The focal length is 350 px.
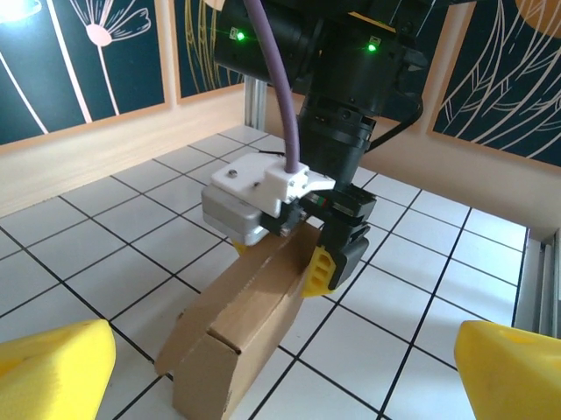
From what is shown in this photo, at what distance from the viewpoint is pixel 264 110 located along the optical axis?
93.6 cm

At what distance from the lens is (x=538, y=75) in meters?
0.58

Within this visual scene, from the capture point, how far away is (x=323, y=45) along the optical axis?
0.790 feet

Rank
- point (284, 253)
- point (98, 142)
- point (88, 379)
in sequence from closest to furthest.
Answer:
point (88, 379) < point (284, 253) < point (98, 142)

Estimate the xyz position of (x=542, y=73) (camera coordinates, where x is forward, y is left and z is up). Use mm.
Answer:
(572, -439, 232)

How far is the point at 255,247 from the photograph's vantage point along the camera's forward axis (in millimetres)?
296

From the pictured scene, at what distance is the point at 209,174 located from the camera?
70.6 cm

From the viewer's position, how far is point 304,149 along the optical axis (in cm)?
25.2

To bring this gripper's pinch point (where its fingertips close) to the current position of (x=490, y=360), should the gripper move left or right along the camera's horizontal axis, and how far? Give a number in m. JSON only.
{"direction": "right", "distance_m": 0.048}

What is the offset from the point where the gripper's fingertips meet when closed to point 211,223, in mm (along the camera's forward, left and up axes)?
(122, 43, 27)

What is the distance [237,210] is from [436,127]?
638mm

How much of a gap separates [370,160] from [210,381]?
665 mm

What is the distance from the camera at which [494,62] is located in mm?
605

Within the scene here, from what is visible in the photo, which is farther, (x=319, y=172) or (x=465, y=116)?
(x=465, y=116)

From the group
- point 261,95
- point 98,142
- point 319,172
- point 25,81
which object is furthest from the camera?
point 261,95

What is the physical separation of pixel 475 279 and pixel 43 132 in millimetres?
706

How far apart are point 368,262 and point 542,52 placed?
1.468 feet

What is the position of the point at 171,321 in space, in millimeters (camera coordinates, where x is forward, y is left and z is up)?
(412, 128, -131)

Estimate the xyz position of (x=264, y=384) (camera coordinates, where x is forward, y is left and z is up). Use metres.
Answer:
(0.359, 0.015, -0.180)

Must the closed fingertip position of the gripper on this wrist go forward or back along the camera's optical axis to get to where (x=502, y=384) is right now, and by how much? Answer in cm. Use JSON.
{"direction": "back", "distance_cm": 1.8}

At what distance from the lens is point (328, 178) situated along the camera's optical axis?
0.796 ft

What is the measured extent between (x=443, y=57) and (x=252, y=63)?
1.852ft

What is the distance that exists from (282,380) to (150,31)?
619mm

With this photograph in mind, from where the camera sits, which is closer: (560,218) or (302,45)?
(302,45)

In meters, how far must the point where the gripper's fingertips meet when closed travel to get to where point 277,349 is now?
0.32

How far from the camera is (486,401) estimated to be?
0.269 feet

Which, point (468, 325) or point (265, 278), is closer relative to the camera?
point (468, 325)
